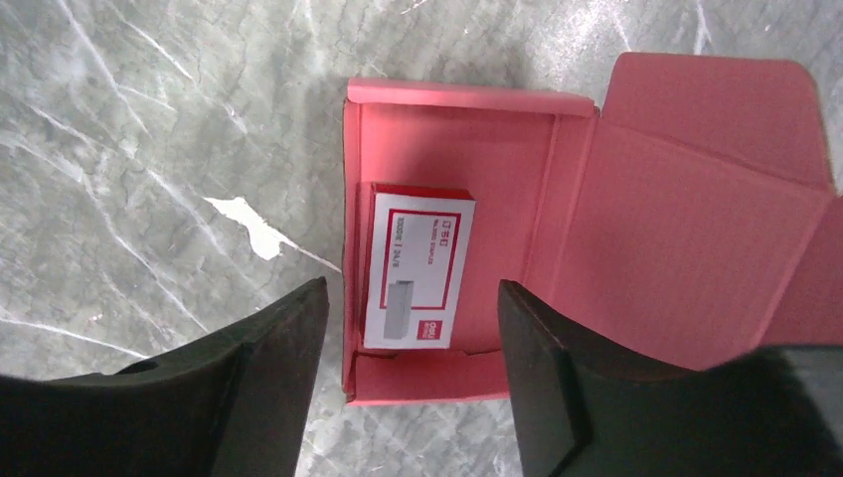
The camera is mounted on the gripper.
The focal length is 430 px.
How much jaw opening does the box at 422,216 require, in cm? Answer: 3.7 centimetres
